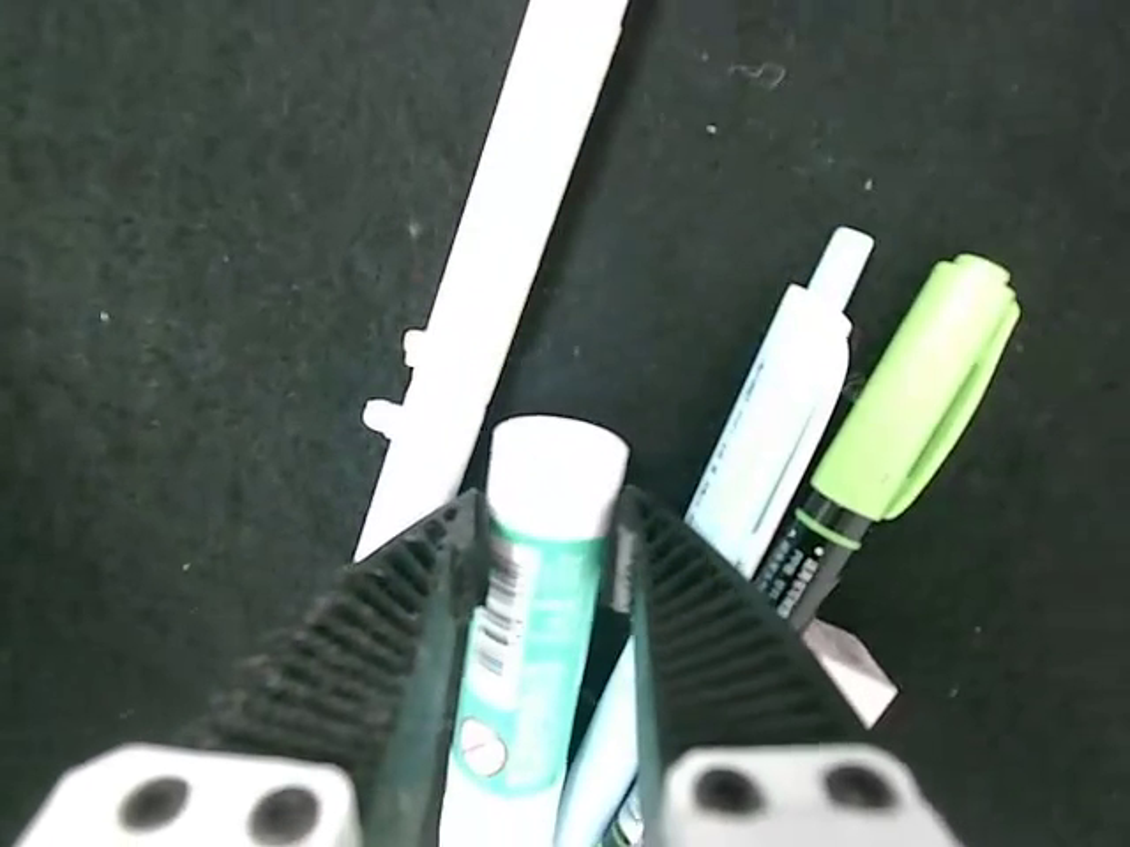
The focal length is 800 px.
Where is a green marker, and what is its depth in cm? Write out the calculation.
Location: (924, 392)
Opposite edges: (848, 417), (936, 469)
Apparent size = √((936 − 848)² + (469 − 417)²) = 102 px
True size ≈ 1.5 cm
Depth = focal length × true size / apparent size = 800 × 1.5 / 102 = 11.8 cm
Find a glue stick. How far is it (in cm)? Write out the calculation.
Location: (555, 475)
Opposite edges: (472, 628), (587, 643)
Apparent size = √((587 − 472)² + (643 − 628)²) = 116 px
True size ≈ 1.9 cm
Depth = focal length × true size / apparent size = 800 × 1.9 / 116 = 13.1 cm
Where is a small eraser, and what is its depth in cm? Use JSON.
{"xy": [857, 674], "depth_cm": 13.5}
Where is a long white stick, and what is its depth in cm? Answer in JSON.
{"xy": [567, 39], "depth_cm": 11.4}
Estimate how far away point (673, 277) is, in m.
0.125
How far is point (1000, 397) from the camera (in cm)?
13.0
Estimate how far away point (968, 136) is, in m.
0.118
